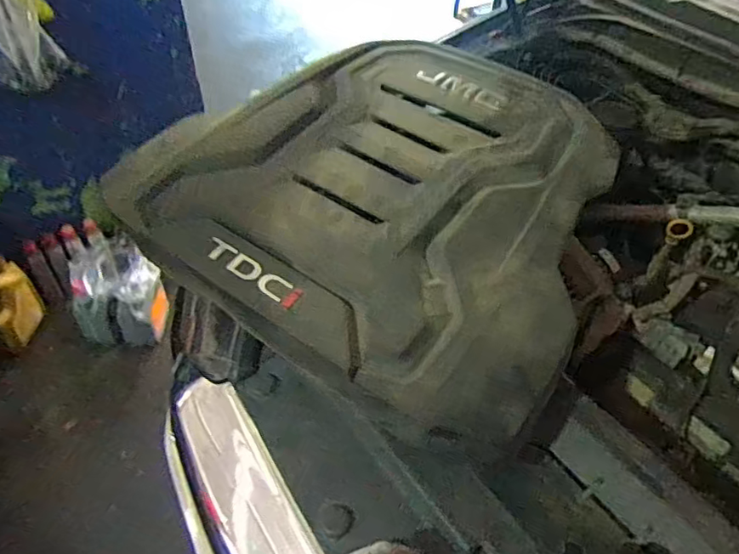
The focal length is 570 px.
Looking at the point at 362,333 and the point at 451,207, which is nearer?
the point at 362,333

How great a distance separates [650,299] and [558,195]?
8.06 inches

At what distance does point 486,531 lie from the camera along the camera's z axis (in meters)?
0.529

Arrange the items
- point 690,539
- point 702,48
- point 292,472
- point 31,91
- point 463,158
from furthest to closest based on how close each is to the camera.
1. point 31,91
2. point 702,48
3. point 463,158
4. point 292,472
5. point 690,539

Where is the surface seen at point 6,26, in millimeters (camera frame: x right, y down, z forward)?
(-892, -615, 1384)

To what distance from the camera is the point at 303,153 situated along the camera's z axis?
2.233ft

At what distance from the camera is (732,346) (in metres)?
0.665

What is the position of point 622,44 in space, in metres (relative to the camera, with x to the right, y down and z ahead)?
(0.473, -0.436, 1.082)

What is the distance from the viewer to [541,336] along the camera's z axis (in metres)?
0.535

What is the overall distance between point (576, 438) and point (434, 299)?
0.657 ft

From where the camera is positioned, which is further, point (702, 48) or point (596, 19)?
point (596, 19)

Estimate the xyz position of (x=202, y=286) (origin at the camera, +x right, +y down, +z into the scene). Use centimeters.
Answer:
(-17.4, 1.0, 59.4)

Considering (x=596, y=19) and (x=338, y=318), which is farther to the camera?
(x=596, y=19)

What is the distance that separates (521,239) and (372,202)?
0.542 feet

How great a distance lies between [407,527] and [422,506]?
23mm

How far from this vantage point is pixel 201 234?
64.2cm

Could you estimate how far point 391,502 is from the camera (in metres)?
0.547

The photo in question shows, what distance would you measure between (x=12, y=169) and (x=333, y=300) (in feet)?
4.905

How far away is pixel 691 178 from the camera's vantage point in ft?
3.484

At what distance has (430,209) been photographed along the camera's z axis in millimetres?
631

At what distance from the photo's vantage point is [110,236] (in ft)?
6.674

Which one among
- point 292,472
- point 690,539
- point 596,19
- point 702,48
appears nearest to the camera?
point 690,539

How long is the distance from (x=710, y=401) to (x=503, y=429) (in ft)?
1.050
